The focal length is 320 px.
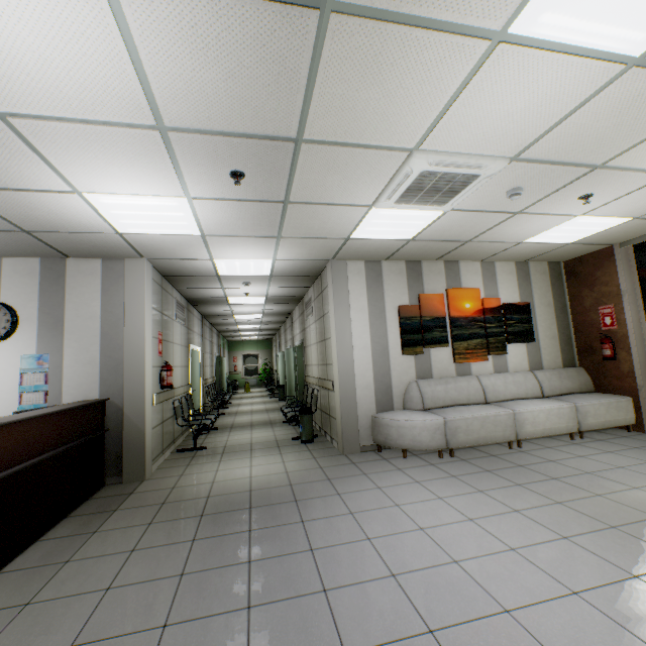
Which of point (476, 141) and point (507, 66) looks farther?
point (476, 141)

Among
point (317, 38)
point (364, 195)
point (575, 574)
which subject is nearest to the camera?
point (317, 38)

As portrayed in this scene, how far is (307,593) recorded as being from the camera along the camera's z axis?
7.14 feet

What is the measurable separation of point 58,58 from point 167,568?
3.48 m

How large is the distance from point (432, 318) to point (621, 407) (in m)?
3.48

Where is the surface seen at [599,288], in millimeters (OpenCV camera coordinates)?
(5208, -657, 6094)

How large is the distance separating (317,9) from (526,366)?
6.57 meters

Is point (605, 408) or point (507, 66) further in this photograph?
point (605, 408)

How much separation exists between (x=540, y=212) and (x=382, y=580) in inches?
177

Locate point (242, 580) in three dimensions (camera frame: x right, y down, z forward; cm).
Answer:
(-58, 187, 234)

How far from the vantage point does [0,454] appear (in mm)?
2713

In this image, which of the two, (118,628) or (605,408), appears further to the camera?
(605,408)

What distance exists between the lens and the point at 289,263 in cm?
575

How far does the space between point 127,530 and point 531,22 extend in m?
5.00

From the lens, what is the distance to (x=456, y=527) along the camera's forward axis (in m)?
2.88

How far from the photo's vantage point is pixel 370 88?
2113 mm

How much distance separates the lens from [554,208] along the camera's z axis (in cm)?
412

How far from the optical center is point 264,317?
1209cm

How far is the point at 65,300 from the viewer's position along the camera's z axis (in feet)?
15.5

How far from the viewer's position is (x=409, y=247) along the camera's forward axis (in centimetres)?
529

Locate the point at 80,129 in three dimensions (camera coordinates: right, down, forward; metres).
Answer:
(-1.74, -1.38, 2.31)

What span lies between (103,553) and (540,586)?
134 inches

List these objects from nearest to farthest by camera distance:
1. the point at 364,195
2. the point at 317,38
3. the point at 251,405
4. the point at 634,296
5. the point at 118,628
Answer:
the point at 317,38 → the point at 118,628 → the point at 364,195 → the point at 634,296 → the point at 251,405
